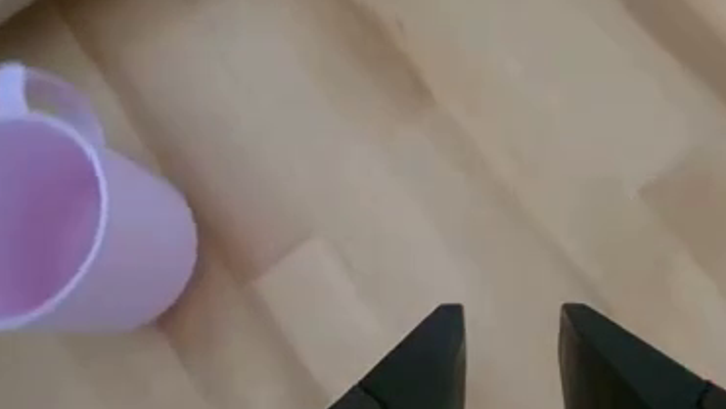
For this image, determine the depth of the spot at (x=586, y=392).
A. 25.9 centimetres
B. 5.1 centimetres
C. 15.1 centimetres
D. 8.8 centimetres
D
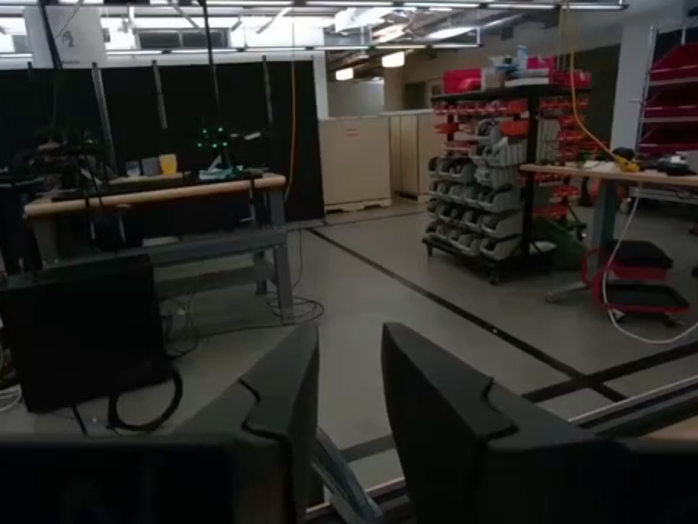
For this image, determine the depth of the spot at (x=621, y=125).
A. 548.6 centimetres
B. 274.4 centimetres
A
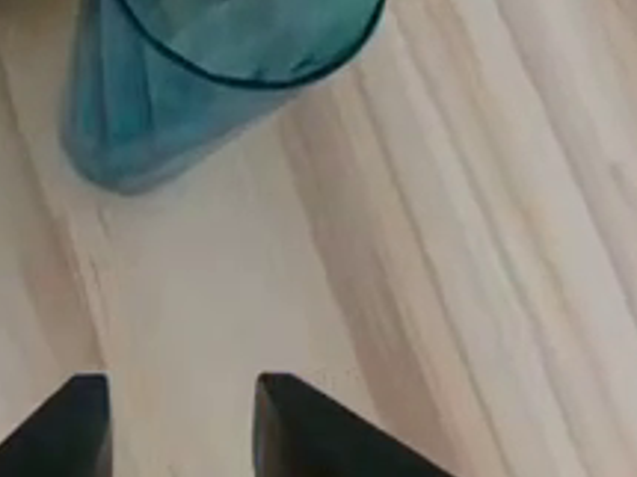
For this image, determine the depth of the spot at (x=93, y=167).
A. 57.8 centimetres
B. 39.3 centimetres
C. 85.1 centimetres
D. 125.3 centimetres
B
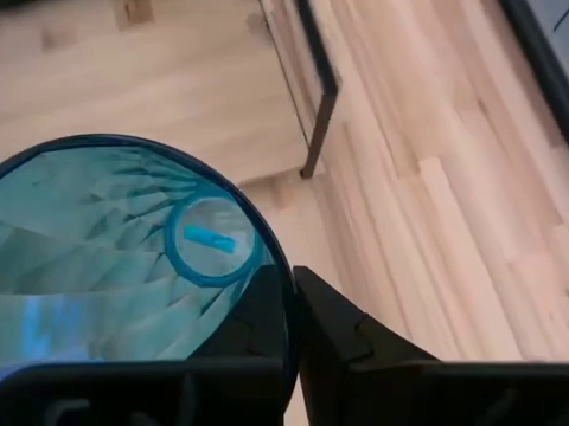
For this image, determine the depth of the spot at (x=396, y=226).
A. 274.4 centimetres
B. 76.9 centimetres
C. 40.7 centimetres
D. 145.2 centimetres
C
